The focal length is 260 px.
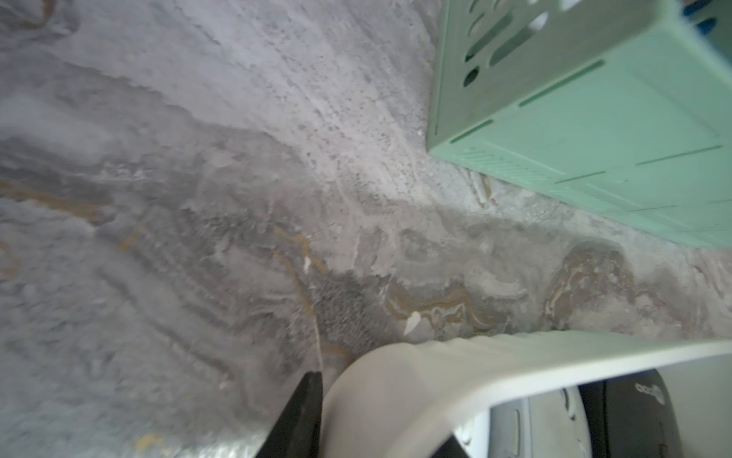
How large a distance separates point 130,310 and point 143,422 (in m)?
0.037

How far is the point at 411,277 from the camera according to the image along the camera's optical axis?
0.132m

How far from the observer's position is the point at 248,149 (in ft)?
0.347

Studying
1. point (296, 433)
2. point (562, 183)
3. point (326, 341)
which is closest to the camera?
point (296, 433)

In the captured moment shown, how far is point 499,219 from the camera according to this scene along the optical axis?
15.5cm

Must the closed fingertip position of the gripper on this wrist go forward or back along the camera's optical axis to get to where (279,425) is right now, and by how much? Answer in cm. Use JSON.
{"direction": "back", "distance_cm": 2.8}

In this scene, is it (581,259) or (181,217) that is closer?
(181,217)

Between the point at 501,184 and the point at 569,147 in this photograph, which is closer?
the point at 569,147

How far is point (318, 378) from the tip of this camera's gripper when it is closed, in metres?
0.016

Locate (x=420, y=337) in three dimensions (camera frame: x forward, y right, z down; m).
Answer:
(0.133, 0.031, 0.050)

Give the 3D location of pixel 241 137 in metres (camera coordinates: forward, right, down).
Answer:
(0.105, -0.048, -0.037)

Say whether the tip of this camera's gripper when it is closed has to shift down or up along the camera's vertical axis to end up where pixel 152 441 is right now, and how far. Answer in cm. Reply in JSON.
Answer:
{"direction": "down", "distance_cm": 1.9}

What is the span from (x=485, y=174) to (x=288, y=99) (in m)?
0.117

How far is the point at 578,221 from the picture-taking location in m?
0.183

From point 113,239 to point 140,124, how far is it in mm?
39

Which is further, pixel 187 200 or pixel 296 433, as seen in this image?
pixel 187 200

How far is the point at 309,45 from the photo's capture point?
0.117m

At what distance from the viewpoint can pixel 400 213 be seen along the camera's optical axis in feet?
0.432

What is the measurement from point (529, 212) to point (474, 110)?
0.292 feet

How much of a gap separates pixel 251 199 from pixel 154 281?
0.142 feet

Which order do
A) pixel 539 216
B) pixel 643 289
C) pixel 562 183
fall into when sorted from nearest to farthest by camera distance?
pixel 562 183 < pixel 539 216 < pixel 643 289

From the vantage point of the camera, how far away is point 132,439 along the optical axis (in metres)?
0.089

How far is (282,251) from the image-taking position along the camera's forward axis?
11.0 cm

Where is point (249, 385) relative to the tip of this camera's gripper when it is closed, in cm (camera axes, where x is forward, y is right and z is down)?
(0.8, -4.4, 0.7)

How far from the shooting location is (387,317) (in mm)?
127

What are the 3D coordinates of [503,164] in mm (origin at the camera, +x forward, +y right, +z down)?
(137, 77, -35)

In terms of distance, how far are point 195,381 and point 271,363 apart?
2.7 centimetres
